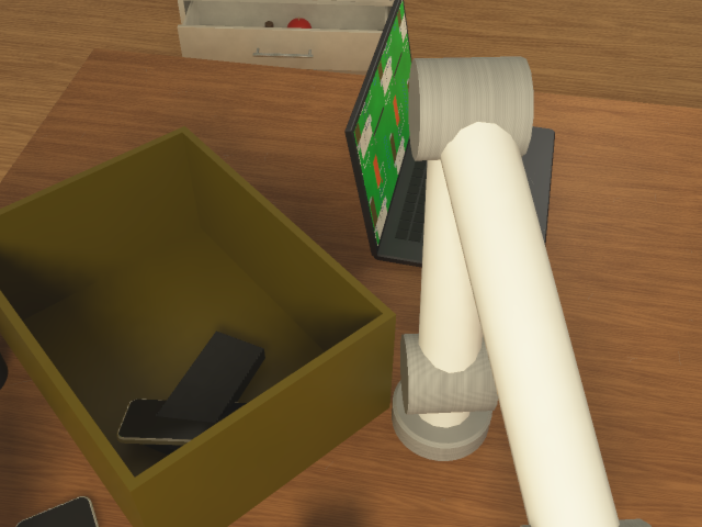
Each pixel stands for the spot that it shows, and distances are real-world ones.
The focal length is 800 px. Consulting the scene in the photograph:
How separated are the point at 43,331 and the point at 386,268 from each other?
0.444m

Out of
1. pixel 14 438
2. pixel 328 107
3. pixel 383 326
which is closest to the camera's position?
pixel 383 326

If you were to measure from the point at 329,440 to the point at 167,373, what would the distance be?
0.222m

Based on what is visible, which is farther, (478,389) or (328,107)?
(328,107)

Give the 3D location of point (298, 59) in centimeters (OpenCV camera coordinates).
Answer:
(-14.6, -57.3, 225.5)

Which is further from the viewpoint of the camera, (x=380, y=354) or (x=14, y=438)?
(x=14, y=438)

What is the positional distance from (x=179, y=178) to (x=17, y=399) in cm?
33.3

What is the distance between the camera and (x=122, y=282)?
3.471 feet

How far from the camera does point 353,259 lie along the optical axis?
1.091 metres

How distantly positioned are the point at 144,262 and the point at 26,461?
304 millimetres

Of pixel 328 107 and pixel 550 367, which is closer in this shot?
pixel 550 367

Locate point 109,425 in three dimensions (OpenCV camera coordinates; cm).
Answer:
(-27.3, 18.3, 91.1)

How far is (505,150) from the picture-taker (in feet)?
2.114

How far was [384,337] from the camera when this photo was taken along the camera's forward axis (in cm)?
81.8

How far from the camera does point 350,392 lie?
840 millimetres

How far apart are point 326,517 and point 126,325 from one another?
360 millimetres

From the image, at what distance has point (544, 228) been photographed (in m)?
1.116

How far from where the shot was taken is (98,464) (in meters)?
0.799

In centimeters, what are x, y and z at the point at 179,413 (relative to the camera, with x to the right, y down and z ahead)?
(-19.2, 16.7, 89.8)

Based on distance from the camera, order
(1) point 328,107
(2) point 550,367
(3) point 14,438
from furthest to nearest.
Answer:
(1) point 328,107, (3) point 14,438, (2) point 550,367

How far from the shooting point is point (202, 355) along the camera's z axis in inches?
37.49

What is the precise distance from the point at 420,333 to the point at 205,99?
0.705 m

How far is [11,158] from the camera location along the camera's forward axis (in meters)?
2.254
